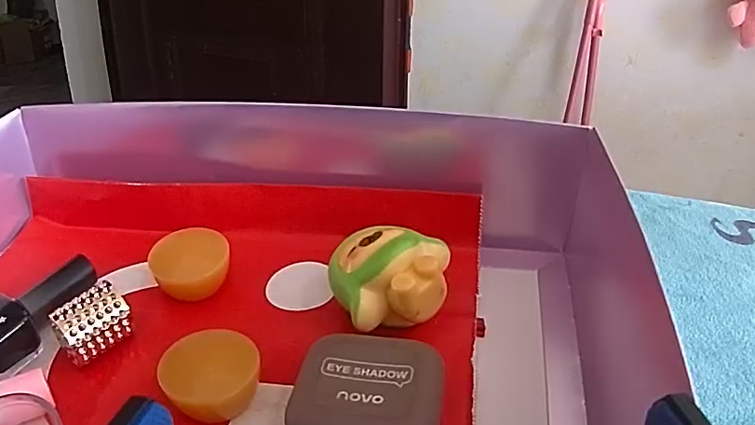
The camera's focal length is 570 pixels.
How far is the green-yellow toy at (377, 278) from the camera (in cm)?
22.0
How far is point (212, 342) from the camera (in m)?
0.20
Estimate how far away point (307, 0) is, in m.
0.89
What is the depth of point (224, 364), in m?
0.19
